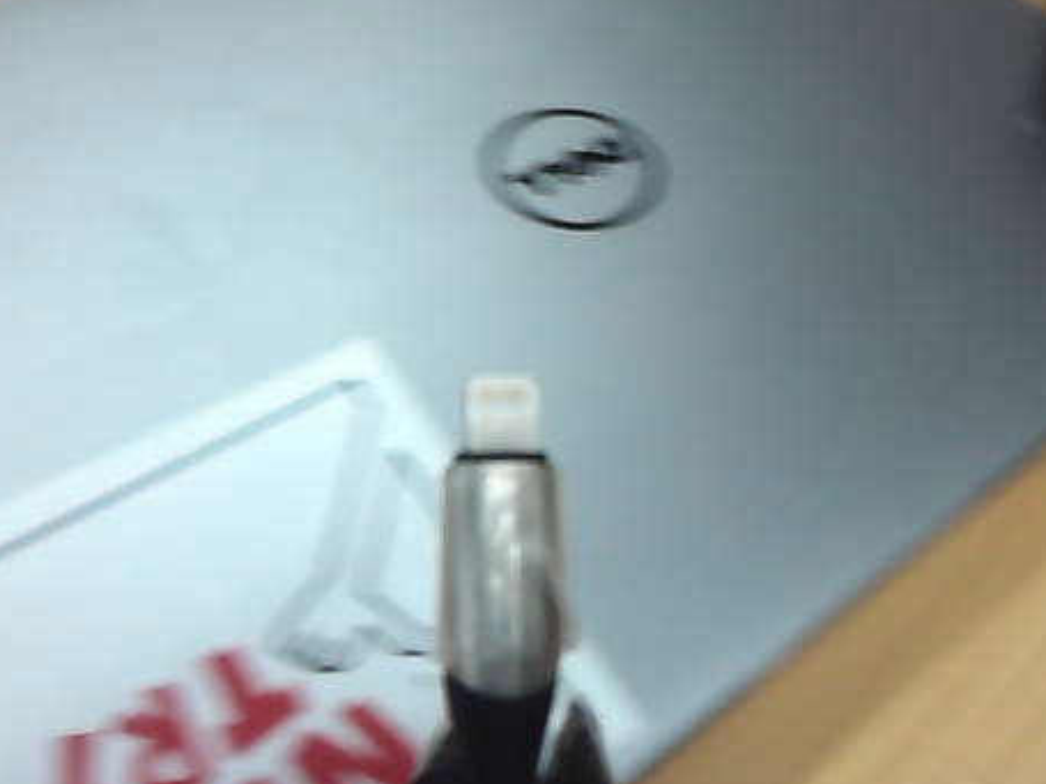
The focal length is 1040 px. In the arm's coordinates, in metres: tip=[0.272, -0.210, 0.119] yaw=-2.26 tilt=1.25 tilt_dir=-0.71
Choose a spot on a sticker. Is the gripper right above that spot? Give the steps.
Sticker: at (210, 688)
Spot straight below the gripper: (517, 742)
Gap right in the picture ~ -0.048 m
Gap up in the picture ~ 0.029 m
Picture right, in the arm's axes = (cos(yaw), sin(yaw)) = (cos(-2.26), sin(-2.26)) = (-0.636, -0.772)
Picture up, in the arm's axes = (-sin(yaw), cos(yaw)) = (0.772, -0.636)
Move = gap right * picture right + gap up * picture up = -0.048 * (-0.636, -0.772) + 0.029 * (0.772, -0.636) = (0.053, 0.019) m
Target = tip + move = (0.272, -0.210) + (0.053, 0.019) = (0.325, -0.191) m
Length of the move = sqrt(0.053**2 + 0.019**2) = 0.056 m
Lined up (within 0.02 m)? 0.056 >= 0.02, so no
